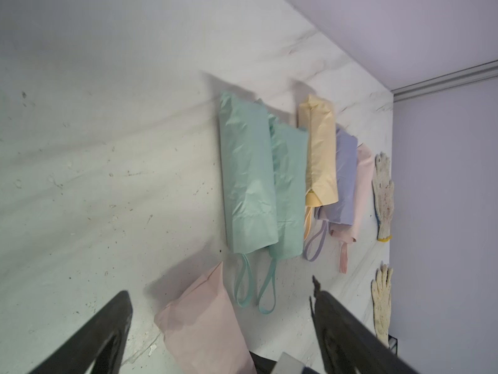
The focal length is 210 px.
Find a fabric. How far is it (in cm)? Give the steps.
Position in the image: (197, 323)
Endpoints: (163, 341), (236, 318)
Size in pixels = sqrt((236 - 163)^2 + (341 - 318)^2) = 77 px
True size ≈ 7.7 cm
Depth = focal length * true size / size in pixels = 210 * 7.7 / 77 = 21.0 cm
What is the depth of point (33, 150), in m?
0.16
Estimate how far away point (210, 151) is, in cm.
25.2
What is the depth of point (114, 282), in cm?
19.1
